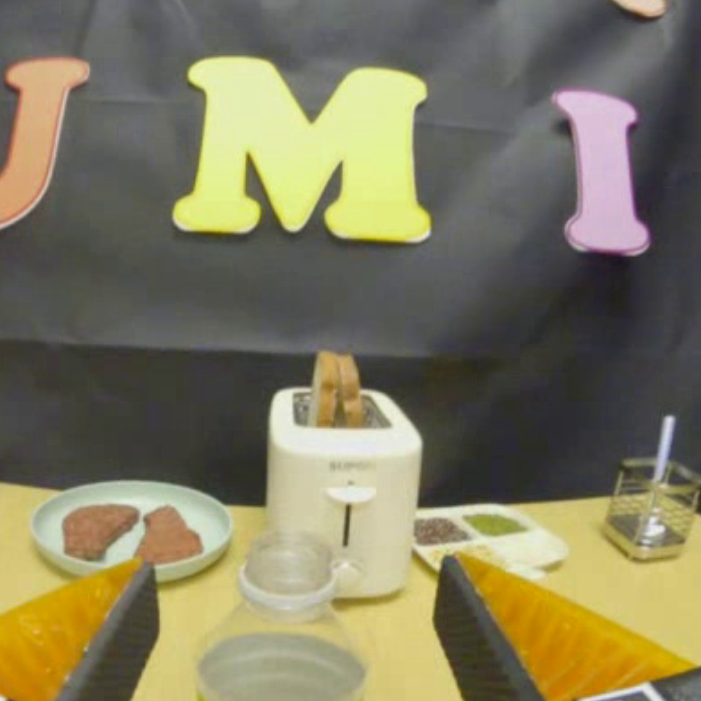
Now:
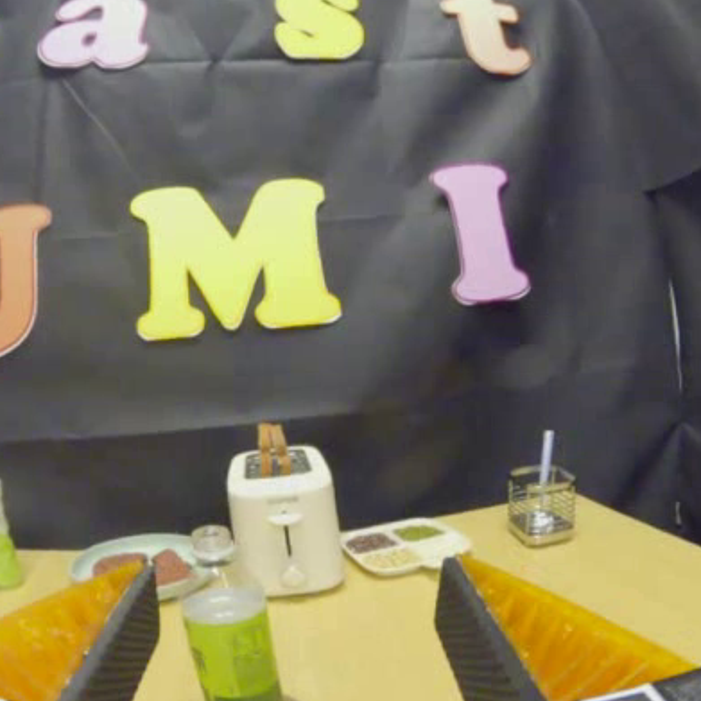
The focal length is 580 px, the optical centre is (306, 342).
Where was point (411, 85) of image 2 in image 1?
[536, 1]
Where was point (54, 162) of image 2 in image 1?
[105, 17]
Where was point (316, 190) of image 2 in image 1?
[417, 87]
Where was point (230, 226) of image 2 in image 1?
[308, 110]
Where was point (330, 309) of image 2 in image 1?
[417, 226]
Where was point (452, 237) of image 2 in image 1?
[571, 169]
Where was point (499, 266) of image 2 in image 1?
[619, 213]
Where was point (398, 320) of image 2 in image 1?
[496, 254]
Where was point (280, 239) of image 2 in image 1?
[367, 134]
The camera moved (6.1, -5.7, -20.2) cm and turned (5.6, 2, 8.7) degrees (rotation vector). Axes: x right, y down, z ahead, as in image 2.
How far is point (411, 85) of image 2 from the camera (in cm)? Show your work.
In image 1: (536, 1)
Lens distortion: too large to triangulate
Depth ≈ 104.0 cm
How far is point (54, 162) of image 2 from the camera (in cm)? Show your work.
In image 1: (105, 17)
Lens distortion: too large to triangulate
Depth ≈ 92.4 cm
